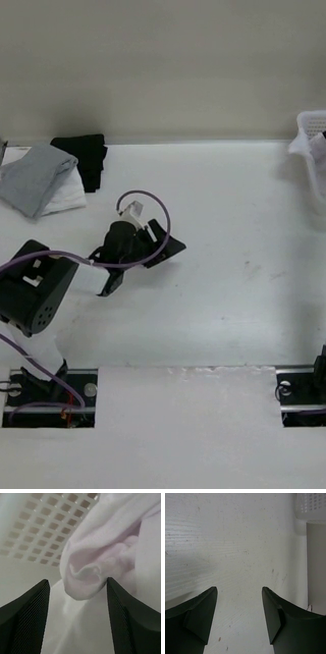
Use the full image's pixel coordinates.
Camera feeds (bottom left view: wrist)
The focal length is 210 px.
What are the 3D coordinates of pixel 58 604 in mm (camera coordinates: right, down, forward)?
(-20, 28, 199)

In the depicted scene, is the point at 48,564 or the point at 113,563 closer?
the point at 113,563

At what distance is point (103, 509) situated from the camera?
0.167 metres

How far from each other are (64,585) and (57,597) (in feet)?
0.118

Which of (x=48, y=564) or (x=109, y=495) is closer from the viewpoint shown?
(x=109, y=495)

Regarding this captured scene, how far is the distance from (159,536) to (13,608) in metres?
0.116

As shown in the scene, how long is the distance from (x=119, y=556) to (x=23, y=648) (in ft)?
0.344

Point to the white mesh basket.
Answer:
(57,495)

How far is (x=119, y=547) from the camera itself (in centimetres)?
17.1

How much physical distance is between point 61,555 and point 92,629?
69mm

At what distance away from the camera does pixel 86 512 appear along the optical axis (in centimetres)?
18.1

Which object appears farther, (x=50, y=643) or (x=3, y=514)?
(x=50, y=643)

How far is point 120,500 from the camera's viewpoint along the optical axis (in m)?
0.156

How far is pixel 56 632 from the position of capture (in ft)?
0.624

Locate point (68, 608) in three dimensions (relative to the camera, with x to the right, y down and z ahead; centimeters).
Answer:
(-1.1, 3.1, 19.5)

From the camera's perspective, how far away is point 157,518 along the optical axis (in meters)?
0.154

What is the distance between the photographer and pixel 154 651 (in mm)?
52

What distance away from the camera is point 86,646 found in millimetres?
182
